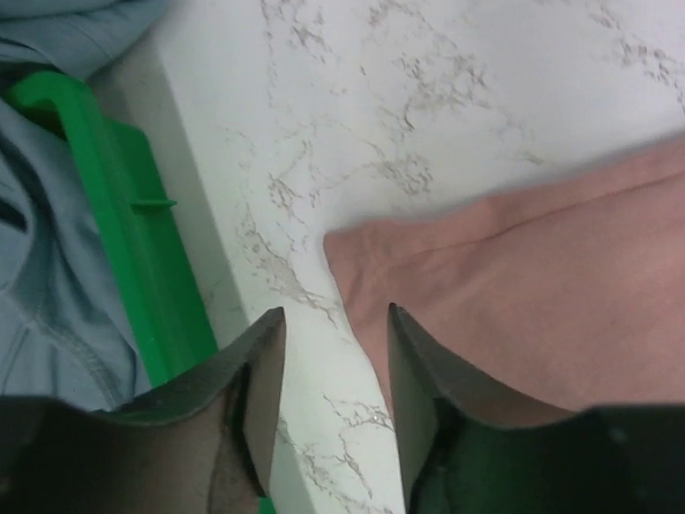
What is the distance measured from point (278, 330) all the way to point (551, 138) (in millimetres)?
147

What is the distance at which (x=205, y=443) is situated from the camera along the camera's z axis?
2.64 inches

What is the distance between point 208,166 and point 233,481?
191 millimetres

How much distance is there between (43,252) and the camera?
217 millimetres

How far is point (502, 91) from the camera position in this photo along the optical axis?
0.659 feet

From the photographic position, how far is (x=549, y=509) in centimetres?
4.6

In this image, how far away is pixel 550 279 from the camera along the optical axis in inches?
8.00

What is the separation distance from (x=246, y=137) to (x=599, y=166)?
167mm

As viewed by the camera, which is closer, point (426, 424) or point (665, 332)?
point (426, 424)

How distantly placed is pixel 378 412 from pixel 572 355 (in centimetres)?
9.7

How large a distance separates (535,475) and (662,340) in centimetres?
18.8

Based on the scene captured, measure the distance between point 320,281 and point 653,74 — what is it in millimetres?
171

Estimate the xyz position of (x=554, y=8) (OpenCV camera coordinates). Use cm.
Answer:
(9.0, -10.6, 19.2)

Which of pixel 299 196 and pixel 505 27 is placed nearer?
pixel 505 27

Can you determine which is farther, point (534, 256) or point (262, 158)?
point (262, 158)

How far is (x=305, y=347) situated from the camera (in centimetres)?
23.9

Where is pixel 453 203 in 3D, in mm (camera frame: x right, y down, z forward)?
(52, -25, 211)

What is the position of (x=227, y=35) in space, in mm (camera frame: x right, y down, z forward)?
(-59, -114, 232)

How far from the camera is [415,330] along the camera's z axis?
12.5 centimetres

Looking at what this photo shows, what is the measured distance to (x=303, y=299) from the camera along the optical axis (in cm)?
23.6

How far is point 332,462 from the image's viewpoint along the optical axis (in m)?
0.242
